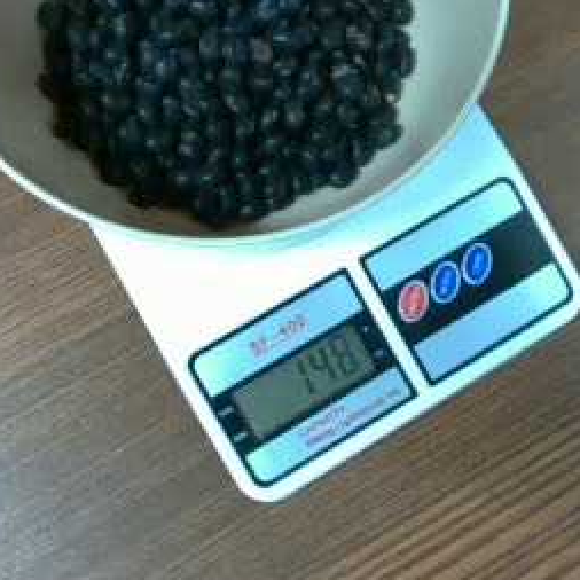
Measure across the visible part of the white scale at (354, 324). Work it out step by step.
Physical size ≈ 15.1 cm
Edge pixels: (176, 374), (523, 178)
Size in pixels = √((523 − 176)² + (374 − 178)²) = 399 px
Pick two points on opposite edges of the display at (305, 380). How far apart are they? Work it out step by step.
Physical size ≈ 4.9 cm
Edge pixels: (246, 416), (362, 347)
Size in pixels = √((362 − 246)² + (416 − 347)²) = 135 px
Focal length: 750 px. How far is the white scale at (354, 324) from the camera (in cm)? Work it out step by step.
Distance = focal length × physical size ÷ size in pixels = 750 × 15.1 ÷ 399 = 28.4 cm
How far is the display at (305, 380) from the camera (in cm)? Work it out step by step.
Distance = focal length × physical size ÷ size in pixels = 750 × 4.9 ÷ 135 = 27.2 cm
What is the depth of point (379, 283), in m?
0.280
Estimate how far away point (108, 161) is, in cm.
25.0
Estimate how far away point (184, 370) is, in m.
0.269
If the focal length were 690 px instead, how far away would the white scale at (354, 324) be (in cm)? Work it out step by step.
Distance = focal length × physical size ÷ size in pixels = 690 × 15.1 ÷ 399 = 26.1 cm
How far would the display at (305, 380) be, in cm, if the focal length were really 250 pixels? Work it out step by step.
Distance = focal length × physical size ÷ size in pixels = 250 × 4.9 ÷ 135 = 9.1 cm
